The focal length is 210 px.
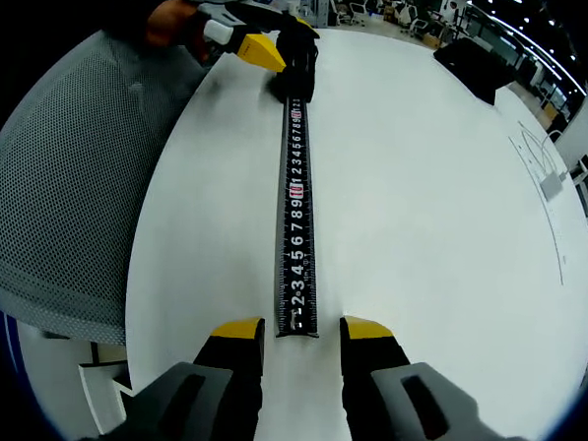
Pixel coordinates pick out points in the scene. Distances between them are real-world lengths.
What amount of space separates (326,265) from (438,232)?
104mm

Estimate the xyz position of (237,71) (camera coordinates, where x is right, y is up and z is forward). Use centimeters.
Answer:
(-9.5, 25.2, 27.8)

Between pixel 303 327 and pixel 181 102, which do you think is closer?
pixel 303 327

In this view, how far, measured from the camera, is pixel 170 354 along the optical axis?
116mm

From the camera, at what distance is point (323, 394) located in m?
0.10

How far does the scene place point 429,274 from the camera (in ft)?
0.44

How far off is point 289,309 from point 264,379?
0.189 feet

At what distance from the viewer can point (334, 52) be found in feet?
1.00

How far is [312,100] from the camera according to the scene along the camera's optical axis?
0.23 metres

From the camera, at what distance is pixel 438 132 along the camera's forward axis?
0.664ft

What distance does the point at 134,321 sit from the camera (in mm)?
126

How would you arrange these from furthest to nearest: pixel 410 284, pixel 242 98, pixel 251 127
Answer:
pixel 242 98
pixel 251 127
pixel 410 284

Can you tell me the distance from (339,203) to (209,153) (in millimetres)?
138

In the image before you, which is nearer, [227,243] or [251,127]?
[227,243]

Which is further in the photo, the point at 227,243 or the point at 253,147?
the point at 253,147

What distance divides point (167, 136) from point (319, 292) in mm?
265

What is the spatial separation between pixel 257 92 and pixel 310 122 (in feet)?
0.33

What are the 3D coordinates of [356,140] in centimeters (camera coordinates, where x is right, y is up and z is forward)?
(6.2, 8.1, 19.3)

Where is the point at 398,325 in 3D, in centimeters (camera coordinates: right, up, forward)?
(7.4, -7.5, 12.2)

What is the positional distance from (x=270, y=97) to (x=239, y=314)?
242 mm

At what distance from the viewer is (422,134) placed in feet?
0.65

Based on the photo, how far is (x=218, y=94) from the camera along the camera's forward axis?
0.25 m

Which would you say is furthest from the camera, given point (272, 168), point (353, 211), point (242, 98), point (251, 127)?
point (242, 98)
